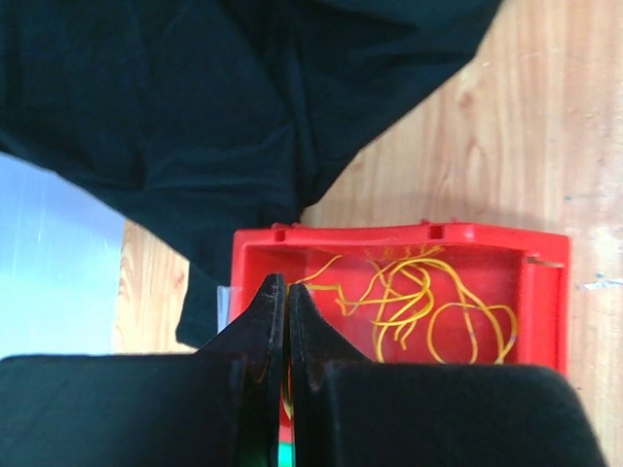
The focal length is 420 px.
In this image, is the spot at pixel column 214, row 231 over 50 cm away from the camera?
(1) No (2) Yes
1
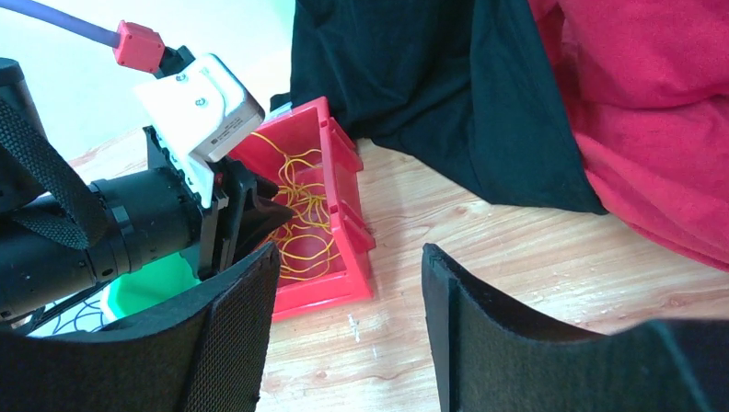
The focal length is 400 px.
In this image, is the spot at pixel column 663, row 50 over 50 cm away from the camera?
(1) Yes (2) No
2
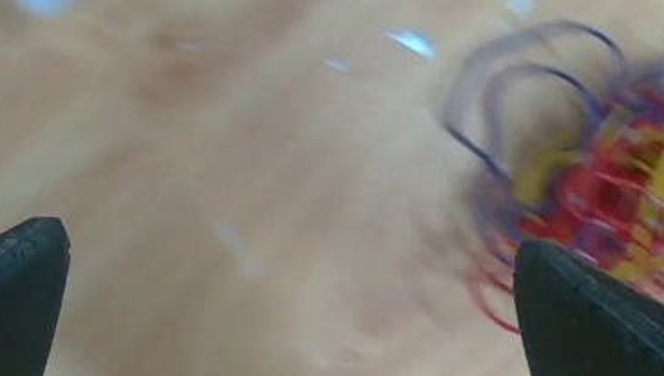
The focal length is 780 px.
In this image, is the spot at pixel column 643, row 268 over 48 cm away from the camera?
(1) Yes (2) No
2
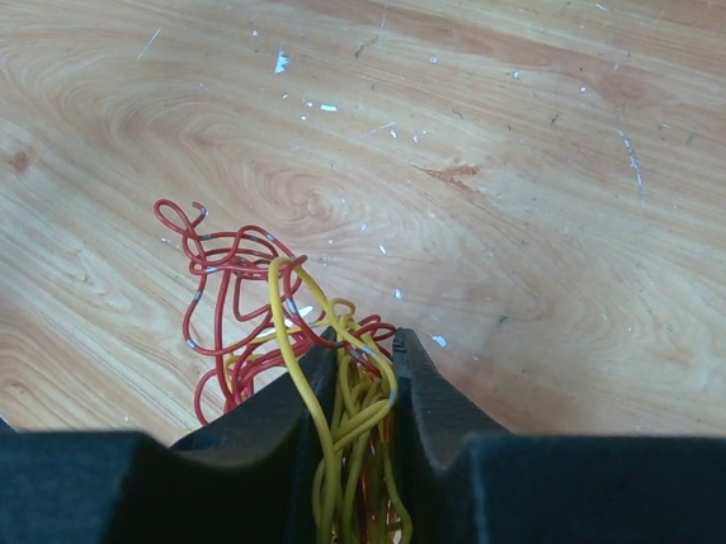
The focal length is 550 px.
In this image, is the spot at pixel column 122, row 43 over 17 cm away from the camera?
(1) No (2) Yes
2
